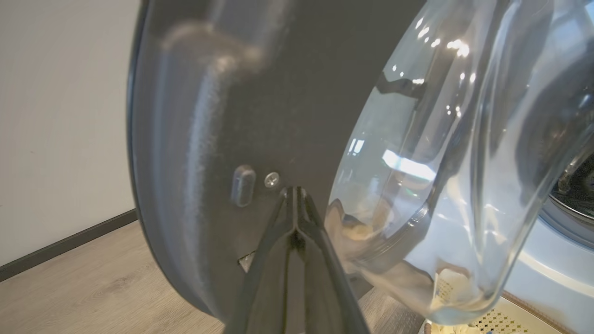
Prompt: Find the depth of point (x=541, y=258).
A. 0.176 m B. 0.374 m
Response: B. 0.374 m

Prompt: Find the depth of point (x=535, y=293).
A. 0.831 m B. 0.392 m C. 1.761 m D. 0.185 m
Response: B. 0.392 m

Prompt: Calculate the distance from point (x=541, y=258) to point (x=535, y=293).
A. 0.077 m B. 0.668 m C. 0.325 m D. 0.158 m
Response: A. 0.077 m

